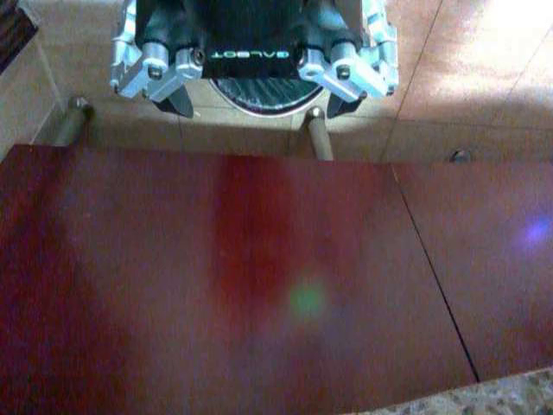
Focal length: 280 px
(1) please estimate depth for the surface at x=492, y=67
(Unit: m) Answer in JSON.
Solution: {"estimate_m": 0.745}
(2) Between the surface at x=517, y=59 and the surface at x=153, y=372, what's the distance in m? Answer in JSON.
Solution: {"estimate_m": 0.986}
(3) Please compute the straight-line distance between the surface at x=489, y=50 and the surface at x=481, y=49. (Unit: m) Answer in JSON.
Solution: {"estimate_m": 0.022}
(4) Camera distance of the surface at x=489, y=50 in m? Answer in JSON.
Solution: {"estimate_m": 0.717}
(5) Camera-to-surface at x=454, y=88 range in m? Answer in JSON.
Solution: {"estimate_m": 0.775}
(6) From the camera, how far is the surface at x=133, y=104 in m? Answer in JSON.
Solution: {"estimate_m": 0.720}
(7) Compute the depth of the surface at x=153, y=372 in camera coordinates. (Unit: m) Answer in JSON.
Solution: {"estimate_m": 0.362}
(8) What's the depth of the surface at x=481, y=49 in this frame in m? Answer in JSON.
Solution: {"estimate_m": 0.714}
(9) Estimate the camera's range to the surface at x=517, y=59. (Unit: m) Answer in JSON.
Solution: {"estimate_m": 0.736}
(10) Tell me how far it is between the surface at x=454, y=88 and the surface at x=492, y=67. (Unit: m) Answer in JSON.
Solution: {"estimate_m": 0.093}
